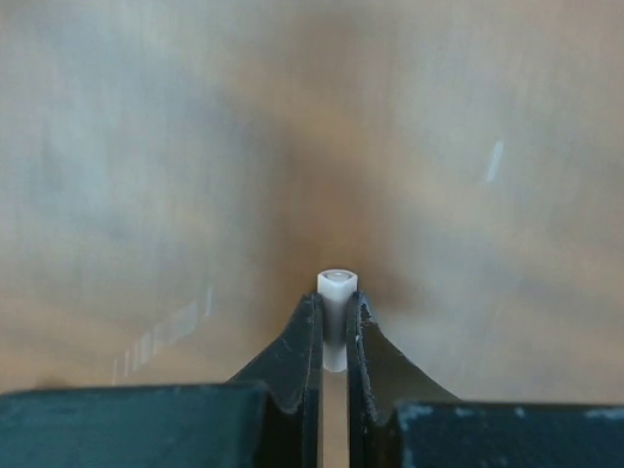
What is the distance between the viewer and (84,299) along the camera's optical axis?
0.504 ft

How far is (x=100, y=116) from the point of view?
137mm

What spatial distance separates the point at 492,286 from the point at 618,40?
0.262 ft

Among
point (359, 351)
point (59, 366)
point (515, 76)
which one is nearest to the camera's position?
point (359, 351)

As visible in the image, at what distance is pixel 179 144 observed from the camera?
0.139 metres

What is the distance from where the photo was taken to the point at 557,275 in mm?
148

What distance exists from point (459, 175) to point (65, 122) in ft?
0.377

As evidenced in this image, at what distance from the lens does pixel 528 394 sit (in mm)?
162

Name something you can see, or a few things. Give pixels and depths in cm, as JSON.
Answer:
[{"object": "small pale cap", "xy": [337, 283], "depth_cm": 13.7}]

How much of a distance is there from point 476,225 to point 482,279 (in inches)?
0.73

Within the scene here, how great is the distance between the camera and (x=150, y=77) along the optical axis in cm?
13.4

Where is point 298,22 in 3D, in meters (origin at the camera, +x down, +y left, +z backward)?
(-0.057, 0.003, -0.129)

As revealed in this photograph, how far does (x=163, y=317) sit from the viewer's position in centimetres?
15.5

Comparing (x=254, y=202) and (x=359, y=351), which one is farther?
(x=254, y=202)

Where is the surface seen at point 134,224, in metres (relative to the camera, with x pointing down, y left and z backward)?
(-0.003, 0.054, -0.146)

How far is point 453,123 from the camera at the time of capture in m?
0.136

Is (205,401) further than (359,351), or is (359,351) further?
(359,351)
